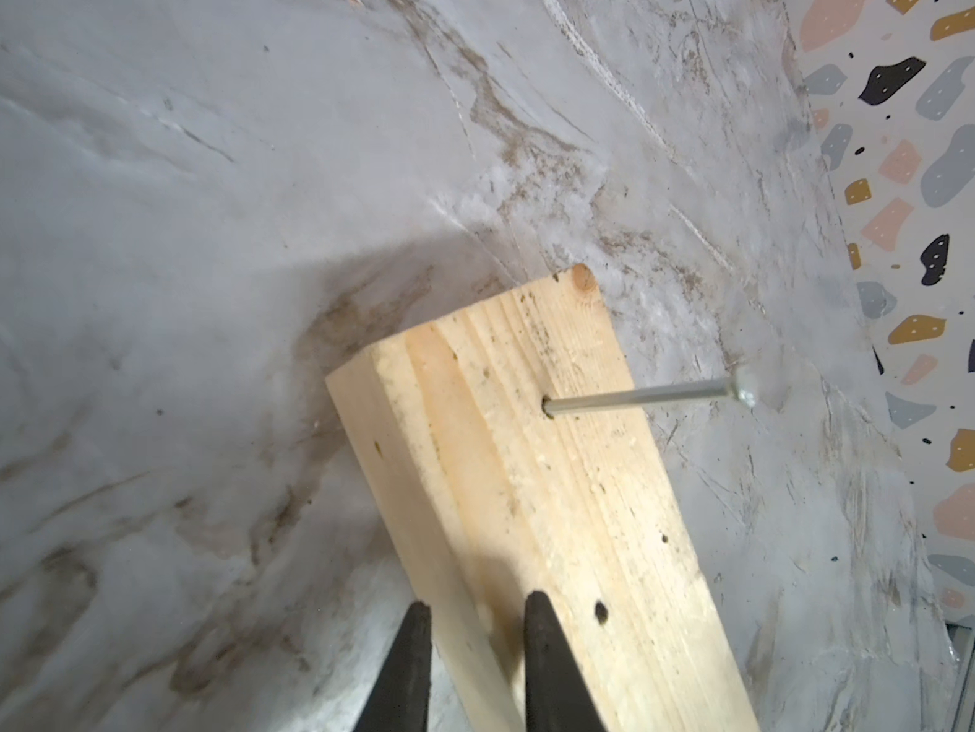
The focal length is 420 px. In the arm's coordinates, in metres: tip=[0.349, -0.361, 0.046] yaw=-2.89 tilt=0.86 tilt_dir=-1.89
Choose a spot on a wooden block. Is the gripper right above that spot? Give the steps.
Wooden block: pixel (524, 501)
Spot straight below the gripper: (461, 623)
Gap right in the picture: about 0.012 m
Gap up in the picture: about 0.025 m
Picture right, in the arm's axes = (cos(yaw), sin(yaw)) = (cos(-2.89), sin(-2.89)) = (-0.969, -0.249)
Picture up, in the arm's axes = (-sin(yaw), cos(yaw)) = (0.249, -0.969)
Move = gap right * picture right + gap up * picture up = 0.012 * (-0.969, -0.249) + 0.025 * (0.249, -0.969) = (-0.005, -0.027) m
New position = tip + move = (0.349, -0.361) + (-0.005, -0.027) = (0.344, -0.388) m
Length of the move = sqrt((-0.005)^2 + (-0.027)^2) = 0.027 m
Lined up (within 0.02 m)? 0.027 >= 0.02, so no
